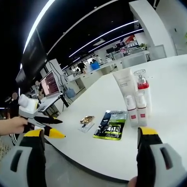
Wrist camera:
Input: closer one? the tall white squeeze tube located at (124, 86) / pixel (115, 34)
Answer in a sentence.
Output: The tall white squeeze tube located at (124, 86) is closest.
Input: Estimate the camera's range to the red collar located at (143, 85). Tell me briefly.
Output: About 0.21 meters from the camera.
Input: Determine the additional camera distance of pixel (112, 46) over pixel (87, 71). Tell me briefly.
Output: 1.66 meters.
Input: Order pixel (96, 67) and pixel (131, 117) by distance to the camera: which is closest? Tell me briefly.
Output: Closer: pixel (131, 117)
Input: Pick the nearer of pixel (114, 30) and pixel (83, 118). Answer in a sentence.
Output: The nearer one is pixel (83, 118).
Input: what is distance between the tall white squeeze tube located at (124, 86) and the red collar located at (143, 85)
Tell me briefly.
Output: About 0.06 meters, straight-line.
